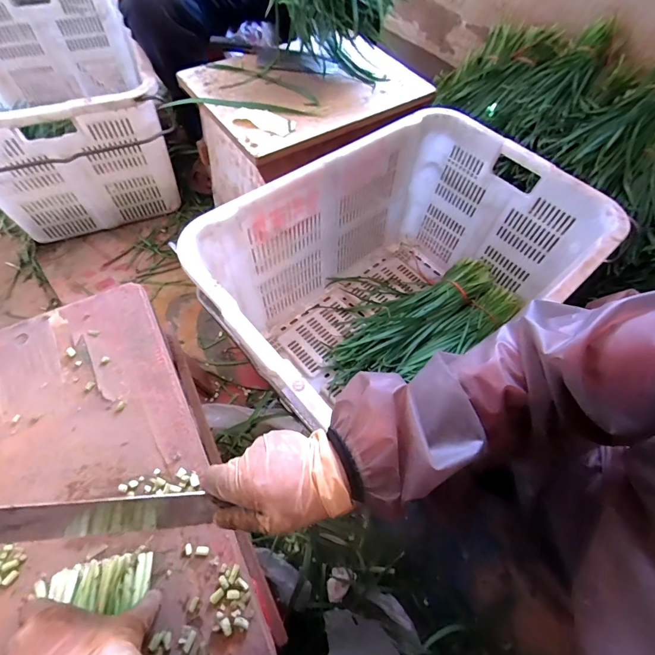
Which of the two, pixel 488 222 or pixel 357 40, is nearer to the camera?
pixel 357 40

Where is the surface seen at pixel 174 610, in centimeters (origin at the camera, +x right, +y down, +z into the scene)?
(-14.7, 27.3, 34.9)

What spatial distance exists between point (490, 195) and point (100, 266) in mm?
984

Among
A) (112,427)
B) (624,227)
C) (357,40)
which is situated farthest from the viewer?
(357,40)

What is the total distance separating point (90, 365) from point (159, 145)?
651mm

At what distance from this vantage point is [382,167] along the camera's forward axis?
0.816 m

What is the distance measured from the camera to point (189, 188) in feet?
3.640

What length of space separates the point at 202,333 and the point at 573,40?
4.244ft

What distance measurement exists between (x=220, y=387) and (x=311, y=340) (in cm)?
23.5

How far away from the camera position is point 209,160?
3.015ft

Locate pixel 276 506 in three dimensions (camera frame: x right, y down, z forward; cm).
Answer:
(-3.7, 12.9, 26.1)

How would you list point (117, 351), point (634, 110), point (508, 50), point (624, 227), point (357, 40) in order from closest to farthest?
point (117, 351) → point (624, 227) → point (357, 40) → point (634, 110) → point (508, 50)

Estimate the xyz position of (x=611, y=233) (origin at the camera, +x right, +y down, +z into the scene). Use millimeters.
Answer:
(487, -162, 623)

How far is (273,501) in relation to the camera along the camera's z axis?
0.853ft

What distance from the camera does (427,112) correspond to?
0.784 metres

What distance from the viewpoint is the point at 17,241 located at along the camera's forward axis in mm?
970

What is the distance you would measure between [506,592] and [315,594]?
352mm

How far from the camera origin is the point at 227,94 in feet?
2.379

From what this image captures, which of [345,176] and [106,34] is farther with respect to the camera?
[106,34]

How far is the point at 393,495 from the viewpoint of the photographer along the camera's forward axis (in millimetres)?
271

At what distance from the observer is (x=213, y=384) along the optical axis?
815mm

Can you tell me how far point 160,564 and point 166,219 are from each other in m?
0.911

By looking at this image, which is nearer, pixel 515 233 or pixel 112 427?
pixel 112 427
